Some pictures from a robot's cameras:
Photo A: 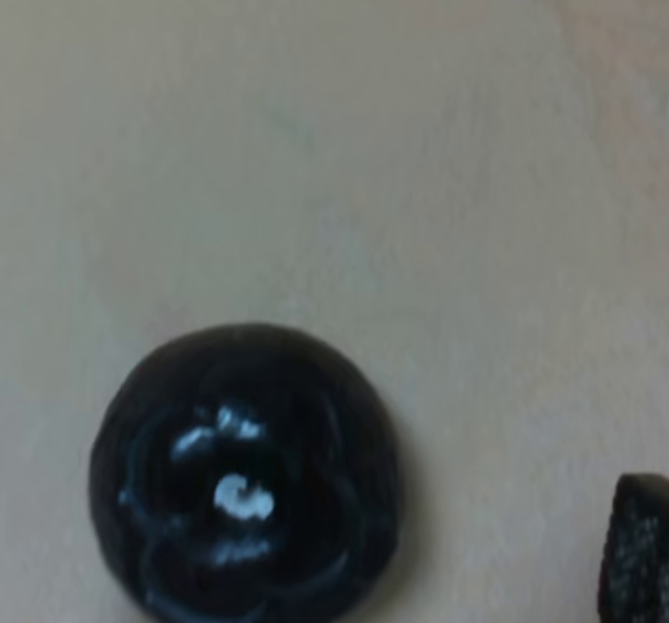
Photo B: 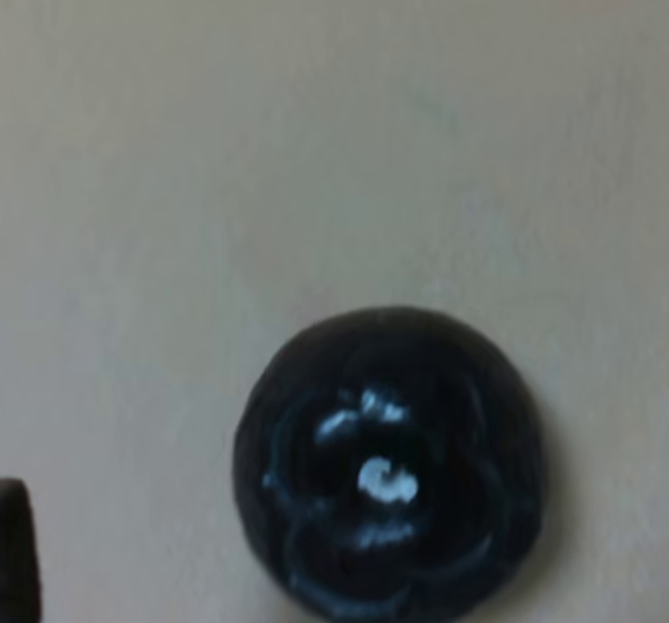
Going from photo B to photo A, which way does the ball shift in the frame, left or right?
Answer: left
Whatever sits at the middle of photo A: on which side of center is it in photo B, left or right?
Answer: right
